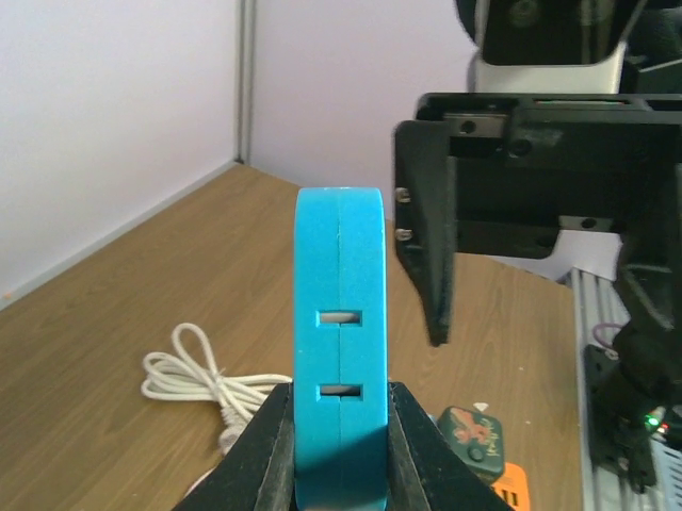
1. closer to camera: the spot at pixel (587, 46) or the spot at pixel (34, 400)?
The spot at pixel (587, 46)
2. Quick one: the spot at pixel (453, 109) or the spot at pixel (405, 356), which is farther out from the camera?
The spot at pixel (405, 356)
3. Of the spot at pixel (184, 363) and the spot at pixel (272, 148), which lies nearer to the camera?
The spot at pixel (184, 363)
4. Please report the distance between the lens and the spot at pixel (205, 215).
73.3 centimeters
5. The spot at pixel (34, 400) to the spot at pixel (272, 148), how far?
63.9 centimeters
